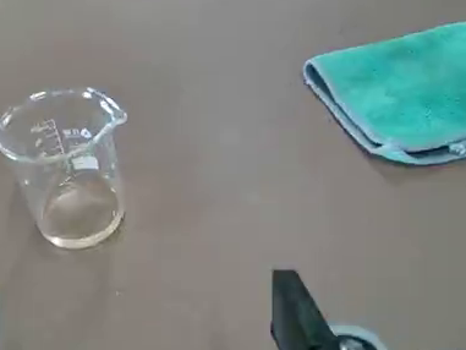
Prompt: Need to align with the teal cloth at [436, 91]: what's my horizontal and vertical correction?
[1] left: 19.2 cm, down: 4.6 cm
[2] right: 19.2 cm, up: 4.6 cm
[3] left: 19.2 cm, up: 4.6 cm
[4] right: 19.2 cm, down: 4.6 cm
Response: 2

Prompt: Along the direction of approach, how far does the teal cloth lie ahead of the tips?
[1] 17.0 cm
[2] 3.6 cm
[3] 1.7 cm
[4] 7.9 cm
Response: 1

